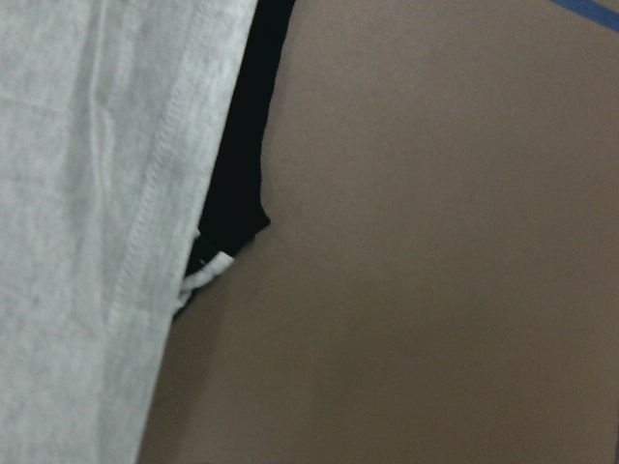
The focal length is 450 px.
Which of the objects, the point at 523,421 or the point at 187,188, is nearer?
the point at 187,188

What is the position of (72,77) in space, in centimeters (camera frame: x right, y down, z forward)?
(-8.6, -5.5, 16.1)

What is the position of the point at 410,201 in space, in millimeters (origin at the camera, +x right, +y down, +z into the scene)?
(45, -13, 200)

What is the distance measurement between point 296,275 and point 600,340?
16.3 cm

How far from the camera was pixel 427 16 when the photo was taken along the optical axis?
20.4cm

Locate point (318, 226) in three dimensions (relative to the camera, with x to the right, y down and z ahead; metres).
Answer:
(0.003, -0.002, 0.189)

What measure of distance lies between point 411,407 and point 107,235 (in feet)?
0.477

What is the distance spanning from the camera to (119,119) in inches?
6.46

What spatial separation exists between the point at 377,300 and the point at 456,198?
0.198ft

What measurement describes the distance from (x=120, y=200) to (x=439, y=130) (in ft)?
0.457

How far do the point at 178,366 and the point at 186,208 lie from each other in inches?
2.42

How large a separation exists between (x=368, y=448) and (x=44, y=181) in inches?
6.56

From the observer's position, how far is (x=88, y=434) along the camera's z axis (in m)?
0.156

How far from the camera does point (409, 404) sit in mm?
198

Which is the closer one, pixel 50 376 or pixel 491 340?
pixel 50 376

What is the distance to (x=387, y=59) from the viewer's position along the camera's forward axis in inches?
7.81

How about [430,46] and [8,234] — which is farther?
[430,46]

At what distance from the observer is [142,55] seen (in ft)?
0.549

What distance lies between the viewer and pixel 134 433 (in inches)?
6.28

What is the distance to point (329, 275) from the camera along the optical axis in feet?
0.621

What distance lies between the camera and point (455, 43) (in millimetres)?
208
